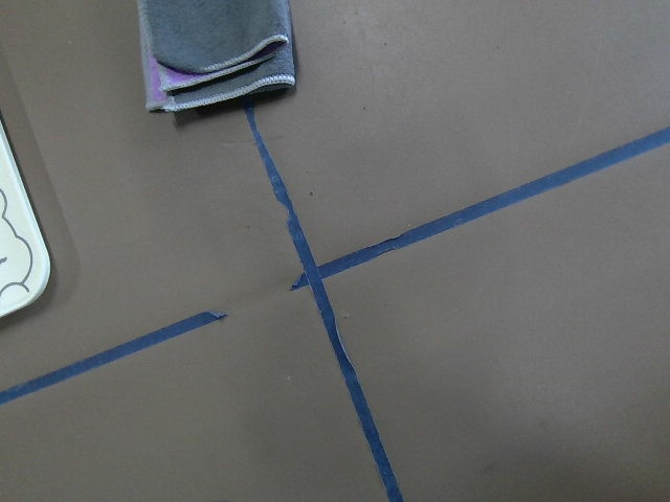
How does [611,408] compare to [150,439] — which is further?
[150,439]

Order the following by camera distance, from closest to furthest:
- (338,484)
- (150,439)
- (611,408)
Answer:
(611,408) → (338,484) → (150,439)

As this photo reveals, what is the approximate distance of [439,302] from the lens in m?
0.347

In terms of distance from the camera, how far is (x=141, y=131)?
38.5 centimetres

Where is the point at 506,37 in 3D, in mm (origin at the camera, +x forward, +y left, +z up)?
(345, -121, 151)

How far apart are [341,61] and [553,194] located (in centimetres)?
18.1

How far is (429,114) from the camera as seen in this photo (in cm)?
35.1

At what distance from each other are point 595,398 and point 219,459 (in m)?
0.275

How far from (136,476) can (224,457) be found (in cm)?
7.5

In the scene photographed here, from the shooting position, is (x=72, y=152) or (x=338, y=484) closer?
(x=338, y=484)

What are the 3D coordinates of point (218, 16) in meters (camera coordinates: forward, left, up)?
(0.364, 0.089, 0.176)

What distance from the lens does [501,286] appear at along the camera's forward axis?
34.1 centimetres

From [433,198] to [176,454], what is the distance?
277mm

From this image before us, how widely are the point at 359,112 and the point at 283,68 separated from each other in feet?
0.211

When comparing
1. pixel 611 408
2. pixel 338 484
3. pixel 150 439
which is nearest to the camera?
pixel 611 408

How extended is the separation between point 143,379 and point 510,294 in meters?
0.284

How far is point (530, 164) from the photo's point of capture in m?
0.340

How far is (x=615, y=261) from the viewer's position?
330mm

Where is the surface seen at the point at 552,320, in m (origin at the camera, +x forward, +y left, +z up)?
(0.335, -0.150, -0.049)

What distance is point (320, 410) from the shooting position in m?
0.358

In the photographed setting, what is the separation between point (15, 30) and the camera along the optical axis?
0.405 meters

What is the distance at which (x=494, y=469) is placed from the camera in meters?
0.339
